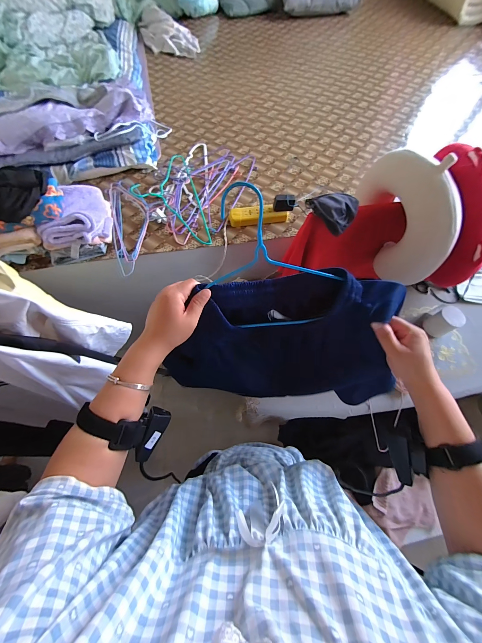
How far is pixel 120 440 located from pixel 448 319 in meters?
1.082

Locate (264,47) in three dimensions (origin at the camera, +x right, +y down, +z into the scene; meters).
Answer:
(0.144, -1.658, 1.525)

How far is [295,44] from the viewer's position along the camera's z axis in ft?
5.010

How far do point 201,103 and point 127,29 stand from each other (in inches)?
33.08

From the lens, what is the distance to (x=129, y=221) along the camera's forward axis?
2.967 ft

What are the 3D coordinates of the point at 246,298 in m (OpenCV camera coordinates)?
(0.008, -0.037, 0.397)

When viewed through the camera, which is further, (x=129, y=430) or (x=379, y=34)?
(x=379, y=34)

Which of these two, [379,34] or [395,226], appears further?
[379,34]

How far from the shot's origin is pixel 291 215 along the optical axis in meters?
0.907

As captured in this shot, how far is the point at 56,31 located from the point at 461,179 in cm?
194.3

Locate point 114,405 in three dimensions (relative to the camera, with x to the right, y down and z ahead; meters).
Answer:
(-0.157, 0.105, 0.313)

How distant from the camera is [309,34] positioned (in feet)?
5.207

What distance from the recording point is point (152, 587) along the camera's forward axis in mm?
206

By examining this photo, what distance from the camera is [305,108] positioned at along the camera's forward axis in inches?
48.41

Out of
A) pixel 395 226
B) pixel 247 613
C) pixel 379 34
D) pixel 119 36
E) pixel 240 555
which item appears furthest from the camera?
pixel 379 34

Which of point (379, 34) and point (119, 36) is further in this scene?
point (379, 34)

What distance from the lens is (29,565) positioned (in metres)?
0.192

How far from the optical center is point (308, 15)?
5.481 feet

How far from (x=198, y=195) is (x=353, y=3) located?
200.7cm

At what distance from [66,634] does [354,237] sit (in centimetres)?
78.1

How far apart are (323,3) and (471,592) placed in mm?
2693

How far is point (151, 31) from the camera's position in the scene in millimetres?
1482

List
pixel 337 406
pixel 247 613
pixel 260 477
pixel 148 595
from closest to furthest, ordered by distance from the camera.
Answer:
pixel 247 613
pixel 148 595
pixel 260 477
pixel 337 406
